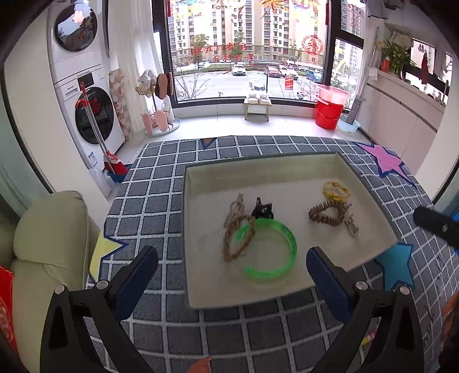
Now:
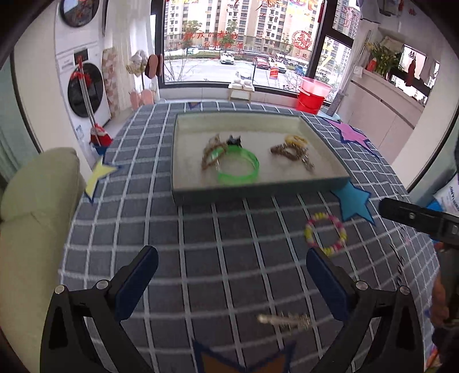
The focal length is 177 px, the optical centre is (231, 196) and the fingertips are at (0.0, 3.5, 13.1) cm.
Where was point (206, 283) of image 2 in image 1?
out of view
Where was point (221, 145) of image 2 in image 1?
[247, 216]
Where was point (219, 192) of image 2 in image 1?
[248, 303]
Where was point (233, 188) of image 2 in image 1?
[266, 299]
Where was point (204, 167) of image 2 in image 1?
[227, 259]
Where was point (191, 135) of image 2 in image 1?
[206, 195]
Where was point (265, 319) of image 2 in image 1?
out of view
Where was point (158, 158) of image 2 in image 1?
[168, 234]
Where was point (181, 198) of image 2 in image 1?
[200, 310]
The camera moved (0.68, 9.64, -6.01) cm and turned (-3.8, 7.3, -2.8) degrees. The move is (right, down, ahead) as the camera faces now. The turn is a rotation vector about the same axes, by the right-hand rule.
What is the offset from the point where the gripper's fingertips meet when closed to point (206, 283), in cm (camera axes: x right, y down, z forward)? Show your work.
Match in image 1: out of view, so can't triangulate
Depth by eye: about 16.6 cm
Right of the camera: about -2.5 cm
Down from the camera: about 9.0 cm
From the fingertips = (right, down, depth) - fingertips = (-2.5, 9.0, 16.6) - (0.0, 3.5, 13.1) = (-2.5, 5.5, 3.5) cm
Would closing now pinch that exact spot? no
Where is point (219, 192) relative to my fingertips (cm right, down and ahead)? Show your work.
Match in image 1: (248, 303)
Lens distortion: too large to triangulate
Depth by eye: about 21.2 cm
Right of the camera = (x - centre x) * depth / focal length = (219 - 231) * 21.2 / 177 = -1.4 cm
Down from the camera = (y - centre y) * depth / focal length = (192 - 196) * 21.2 / 177 = -0.5 cm
From the fingertips = (right, down, depth) - fingertips = (-1.4, -0.5, 21.2) - (0.0, 3.5, 13.1) = (-1.4, -4.0, 8.1) cm
Would closing now pinch that exact spot? no
